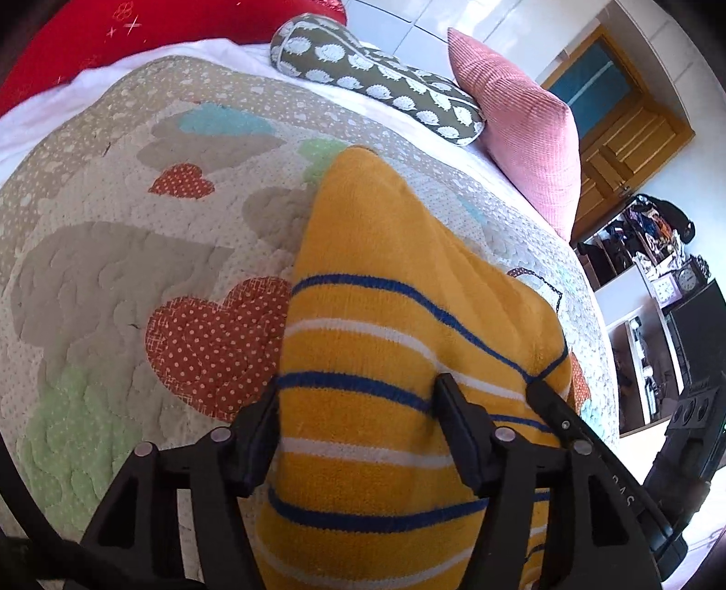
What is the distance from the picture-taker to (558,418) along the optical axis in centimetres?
12.6

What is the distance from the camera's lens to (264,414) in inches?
3.25

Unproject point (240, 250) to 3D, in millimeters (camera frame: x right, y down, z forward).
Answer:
(-74, -27, 157)

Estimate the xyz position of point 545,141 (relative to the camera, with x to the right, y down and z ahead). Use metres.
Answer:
(0.271, -0.232, 0.309)

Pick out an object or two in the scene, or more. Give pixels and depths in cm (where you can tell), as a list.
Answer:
- yellow striped garment [387, 361]: 9.4 cm
- patchwork quilt [111, 252]

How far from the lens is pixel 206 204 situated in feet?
0.524

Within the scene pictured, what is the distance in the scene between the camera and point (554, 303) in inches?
12.41

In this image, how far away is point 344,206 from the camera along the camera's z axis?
13.2 cm

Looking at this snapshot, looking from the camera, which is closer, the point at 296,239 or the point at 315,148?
the point at 296,239

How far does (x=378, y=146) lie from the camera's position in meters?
0.286

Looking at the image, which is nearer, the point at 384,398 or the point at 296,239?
the point at 384,398

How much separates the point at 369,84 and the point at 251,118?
0.781 ft

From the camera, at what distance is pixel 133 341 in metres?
0.103

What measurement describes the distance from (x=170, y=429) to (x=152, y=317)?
0.186 feet

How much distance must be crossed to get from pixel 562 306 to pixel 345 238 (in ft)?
1.149

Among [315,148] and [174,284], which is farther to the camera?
[315,148]

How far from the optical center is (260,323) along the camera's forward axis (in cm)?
14.3
